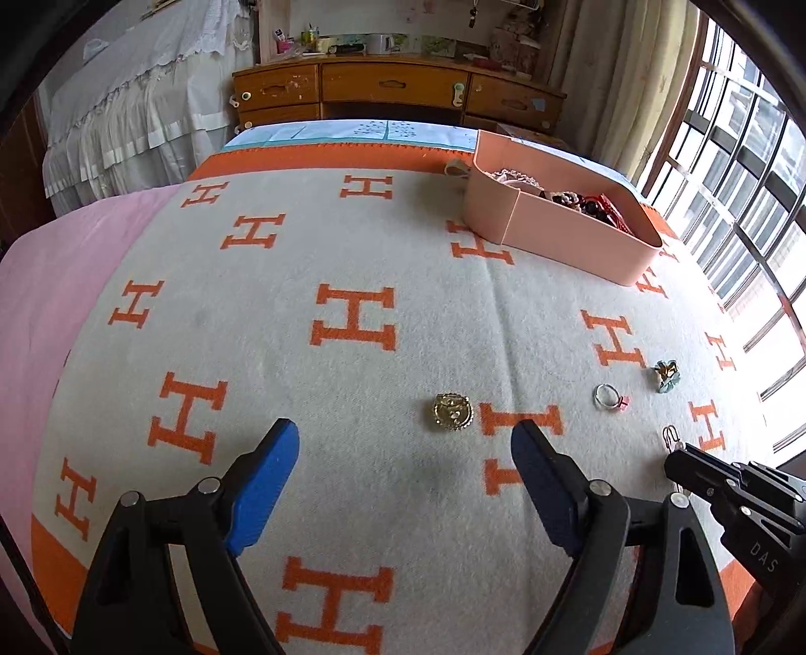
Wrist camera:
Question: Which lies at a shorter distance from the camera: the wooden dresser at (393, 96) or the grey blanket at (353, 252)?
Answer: The grey blanket

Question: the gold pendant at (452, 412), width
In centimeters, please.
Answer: 1.9 centimeters

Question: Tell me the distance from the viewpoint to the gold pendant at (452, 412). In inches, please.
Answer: 5.4 inches

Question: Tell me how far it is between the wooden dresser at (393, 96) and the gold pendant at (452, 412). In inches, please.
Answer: 42.4 inches

